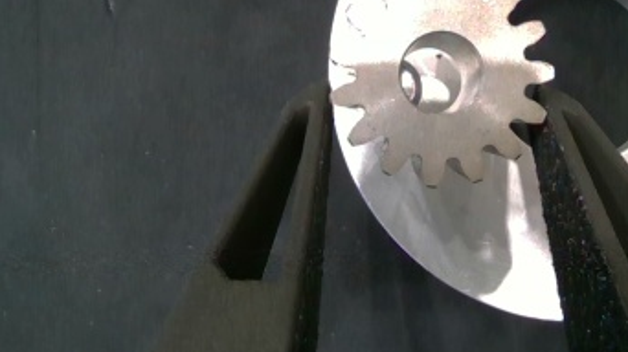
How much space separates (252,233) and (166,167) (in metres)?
0.091

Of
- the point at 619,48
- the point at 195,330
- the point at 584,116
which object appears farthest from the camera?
the point at 619,48

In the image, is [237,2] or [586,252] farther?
[237,2]

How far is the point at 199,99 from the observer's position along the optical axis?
0.562 feet

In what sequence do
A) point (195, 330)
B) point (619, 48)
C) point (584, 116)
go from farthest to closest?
point (619, 48) → point (584, 116) → point (195, 330)

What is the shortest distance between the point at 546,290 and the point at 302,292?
109 millimetres

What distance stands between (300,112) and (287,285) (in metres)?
0.039

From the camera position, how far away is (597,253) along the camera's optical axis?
81 millimetres

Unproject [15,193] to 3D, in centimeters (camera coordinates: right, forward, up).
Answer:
(-8.2, 17.7, -0.4)

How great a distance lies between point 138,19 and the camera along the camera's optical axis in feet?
0.560

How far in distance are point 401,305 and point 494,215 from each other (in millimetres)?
37

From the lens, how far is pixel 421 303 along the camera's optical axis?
0.565ft

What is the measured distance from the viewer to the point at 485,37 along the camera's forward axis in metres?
0.104

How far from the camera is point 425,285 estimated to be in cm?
17.2

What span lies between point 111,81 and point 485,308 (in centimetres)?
12.5

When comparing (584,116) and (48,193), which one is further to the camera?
(48,193)

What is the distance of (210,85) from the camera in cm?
17.1

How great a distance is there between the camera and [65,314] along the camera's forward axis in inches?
7.01

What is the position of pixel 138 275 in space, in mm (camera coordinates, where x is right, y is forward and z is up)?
(-48, 176, -28)

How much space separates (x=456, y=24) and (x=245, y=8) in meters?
0.081

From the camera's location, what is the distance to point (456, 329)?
0.172m

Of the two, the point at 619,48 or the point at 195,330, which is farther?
the point at 619,48

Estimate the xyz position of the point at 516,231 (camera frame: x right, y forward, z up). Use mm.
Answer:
(56, 162, -16)
